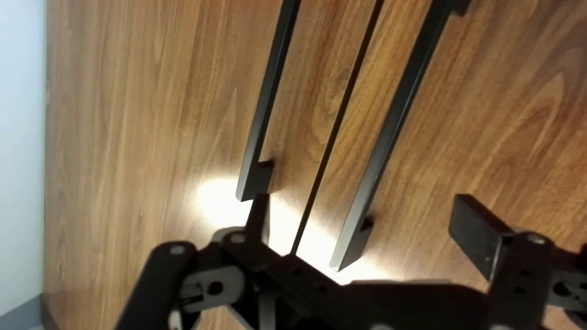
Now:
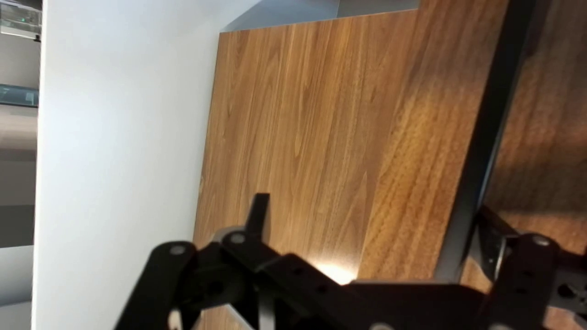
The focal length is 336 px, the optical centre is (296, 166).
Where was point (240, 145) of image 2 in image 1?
[88, 39]
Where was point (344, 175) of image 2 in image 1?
[210, 90]
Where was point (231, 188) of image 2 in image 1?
[82, 97]
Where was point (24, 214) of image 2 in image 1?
out of view
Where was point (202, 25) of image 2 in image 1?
out of view
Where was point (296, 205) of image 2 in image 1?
[156, 123]
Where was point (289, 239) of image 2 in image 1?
[150, 162]
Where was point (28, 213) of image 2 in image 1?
out of view
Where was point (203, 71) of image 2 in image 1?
out of view
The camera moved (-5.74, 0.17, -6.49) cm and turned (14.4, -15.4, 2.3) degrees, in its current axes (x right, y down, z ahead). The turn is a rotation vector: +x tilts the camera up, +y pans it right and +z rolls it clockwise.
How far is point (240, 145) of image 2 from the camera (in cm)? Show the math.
In image 1: (88, 39)
Lens distortion: small
With the camera's turn undone = (88, 39) rotated by (-14.4, 15.4, -2.3) degrees = (202, 143)
Disparity in x = 202 − 240 = -38 px
Pixels from centre = 202 − 296 = -94 px
Depth = (focal length × move right − pixels from centre × move ahead) ÷ disparity = (336 × (-5.74) − (-94) × (-6.49)) ÷ (-38) = (-1928.64 − 610.06) ÷ (-38) = -2538.7 ÷ (-38) = 66.8 cm
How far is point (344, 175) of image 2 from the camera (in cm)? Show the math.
In image 1: (210, 90)
Lens distortion: small
With the camera's turn undone = (210, 90) rotated by (-14.4, 15.4, -2.3) degrees = (302, 179)
Disparity in x = 302 − 344 = -42 px
Pixels from centre = 302 − 296 = 6 px
Depth = (focal length × move right − pixels from centre × move ahead) ÷ disparity = (336 × (-5.74) − 6 × (-6.49)) ÷ (-42) = (-1928.64 − (-38.94)) ÷ (-42) = -1889.7 ÷ (-42) = 45.0 cm
